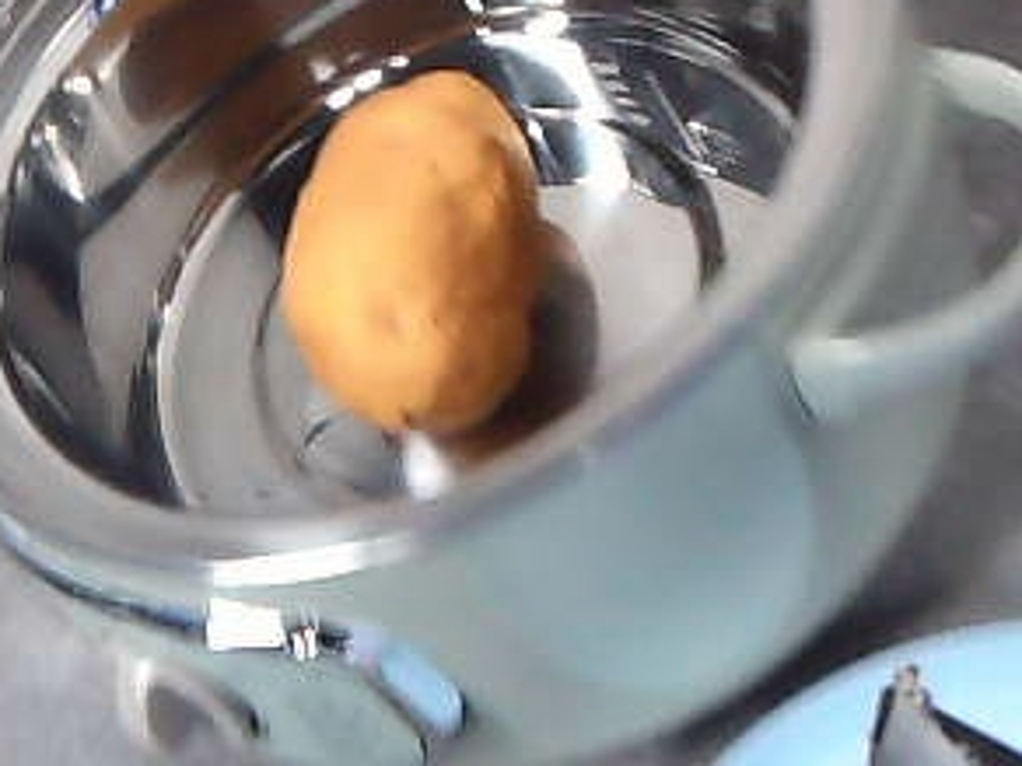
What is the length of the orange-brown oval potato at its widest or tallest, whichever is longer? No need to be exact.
9 centimeters.
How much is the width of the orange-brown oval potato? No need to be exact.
6 centimeters.
